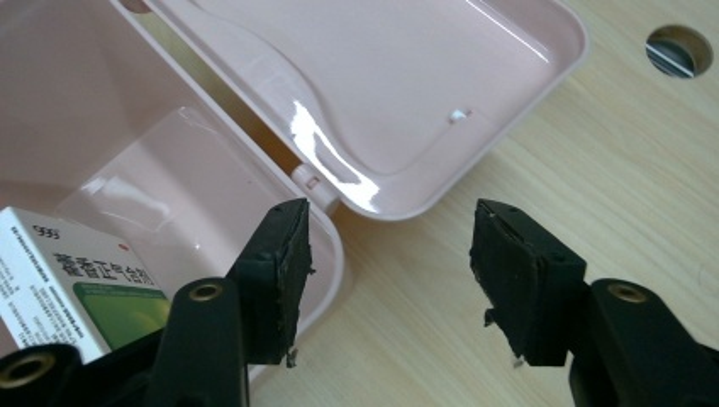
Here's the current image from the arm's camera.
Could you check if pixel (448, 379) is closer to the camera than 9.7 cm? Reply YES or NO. NO
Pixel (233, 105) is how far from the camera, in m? 0.30 m.
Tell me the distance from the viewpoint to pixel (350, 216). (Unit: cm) Close to 27 cm.
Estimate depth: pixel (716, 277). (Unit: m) 0.25 m.
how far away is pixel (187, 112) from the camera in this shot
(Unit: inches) Its depth is about 12 in.
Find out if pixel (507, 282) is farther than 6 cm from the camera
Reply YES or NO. YES
